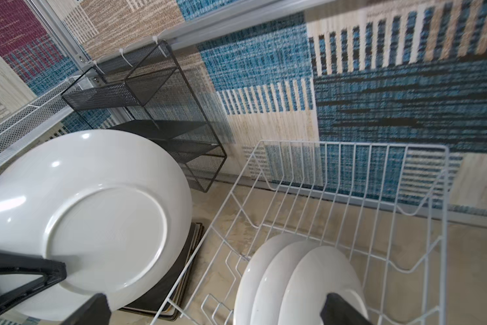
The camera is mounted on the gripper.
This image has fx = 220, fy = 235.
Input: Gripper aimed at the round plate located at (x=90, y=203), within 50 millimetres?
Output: No
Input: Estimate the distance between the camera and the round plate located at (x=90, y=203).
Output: Approximately 196 millimetres
